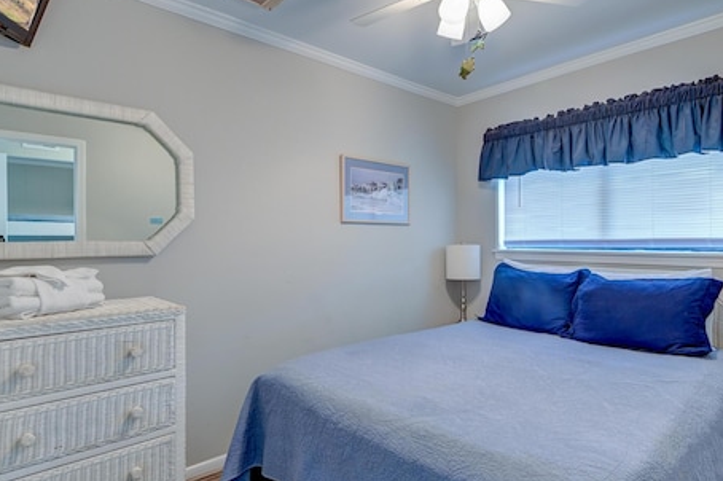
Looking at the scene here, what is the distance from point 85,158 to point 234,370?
1337 mm

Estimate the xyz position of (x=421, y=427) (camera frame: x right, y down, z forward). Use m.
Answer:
(0.19, 0.58, 1.39)

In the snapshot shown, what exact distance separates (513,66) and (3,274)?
3.15 meters

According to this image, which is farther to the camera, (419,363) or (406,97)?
(406,97)

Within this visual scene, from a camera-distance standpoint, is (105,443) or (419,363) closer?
(105,443)

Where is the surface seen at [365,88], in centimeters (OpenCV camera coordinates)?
(3, -111, 323)

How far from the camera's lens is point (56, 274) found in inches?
68.1

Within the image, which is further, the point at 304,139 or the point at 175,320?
the point at 304,139

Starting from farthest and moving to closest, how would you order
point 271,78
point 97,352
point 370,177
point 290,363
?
point 370,177
point 271,78
point 290,363
point 97,352

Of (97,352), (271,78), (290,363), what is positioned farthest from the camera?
(271,78)

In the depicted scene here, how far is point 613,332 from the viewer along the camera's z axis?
235cm

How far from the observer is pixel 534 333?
8.92ft

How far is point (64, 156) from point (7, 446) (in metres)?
1.20

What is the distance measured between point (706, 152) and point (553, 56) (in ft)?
3.67

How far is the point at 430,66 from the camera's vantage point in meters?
3.16

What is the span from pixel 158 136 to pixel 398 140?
1789 millimetres

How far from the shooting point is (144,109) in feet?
7.39

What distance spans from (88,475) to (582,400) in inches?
72.6

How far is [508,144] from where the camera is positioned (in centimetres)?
343

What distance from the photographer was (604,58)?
2.92 metres

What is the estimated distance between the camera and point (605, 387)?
1.74 metres

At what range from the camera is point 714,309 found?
2.38 m

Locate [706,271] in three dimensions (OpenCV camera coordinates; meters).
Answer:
(1.94, 0.17, 2.45)
